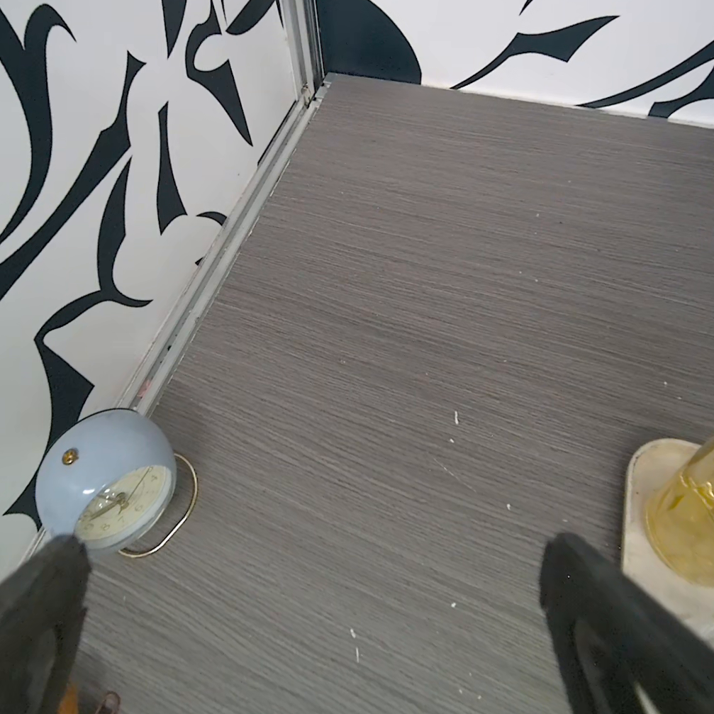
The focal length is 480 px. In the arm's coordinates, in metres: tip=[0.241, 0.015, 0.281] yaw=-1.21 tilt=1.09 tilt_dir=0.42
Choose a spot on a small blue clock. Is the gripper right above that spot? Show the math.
Small blue clock: pixel (106, 501)
Spot straight below the gripper: (348, 632)
Error right in the picture ≈ -0.149 m
Error up in the picture ≈ 0.065 m
Picture right, in the arm's axes = (cos(yaw), sin(yaw)) = (cos(-1.21), sin(-1.21)) = (0.353, -0.936)
Picture up, in the arm's axes = (-sin(yaw), cos(yaw)) = (0.936, 0.353)
Move = error right · picture right + error up · picture up = -0.149 · (0.353, -0.936) + 0.065 · (0.936, 0.353) = (0.008, 0.162) m
Goal = tip + move = (0.241, 0.015) + (0.008, 0.162) = (0.249, 0.177) m
Distance to move = √(0.008² + 0.162²) = 0.162 m
Lined up (within 0.02 m)? 0.162 ≥ 0.02, so no
